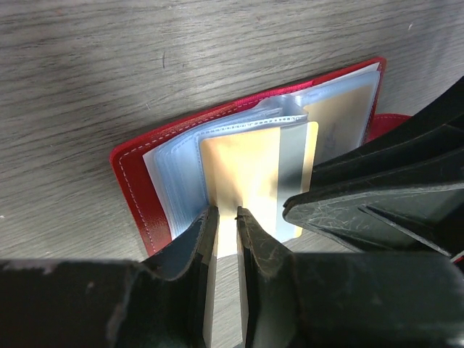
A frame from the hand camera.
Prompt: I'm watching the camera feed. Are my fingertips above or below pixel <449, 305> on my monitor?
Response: Above.

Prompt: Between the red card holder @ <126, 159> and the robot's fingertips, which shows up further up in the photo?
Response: The red card holder @ <126, 159>.

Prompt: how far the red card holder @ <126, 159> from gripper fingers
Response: 5.8 cm.

